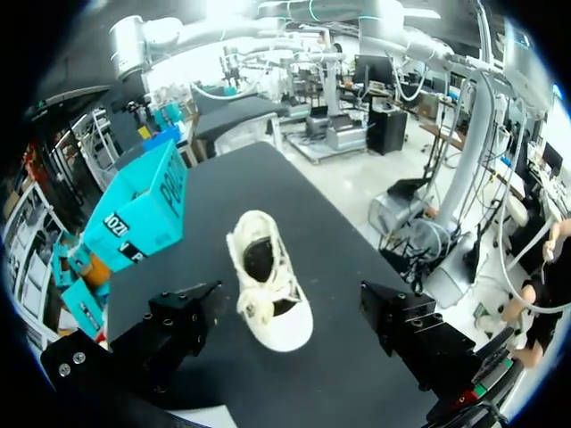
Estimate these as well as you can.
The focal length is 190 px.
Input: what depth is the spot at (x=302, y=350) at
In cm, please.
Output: The estimated depth of the spot at (x=302, y=350) from the camera is 23.1 cm.
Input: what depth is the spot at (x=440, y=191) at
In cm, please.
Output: The estimated depth of the spot at (x=440, y=191) from the camera is 143.2 cm.
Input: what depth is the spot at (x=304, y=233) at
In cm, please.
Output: The estimated depth of the spot at (x=304, y=233) from the camera is 38.9 cm.
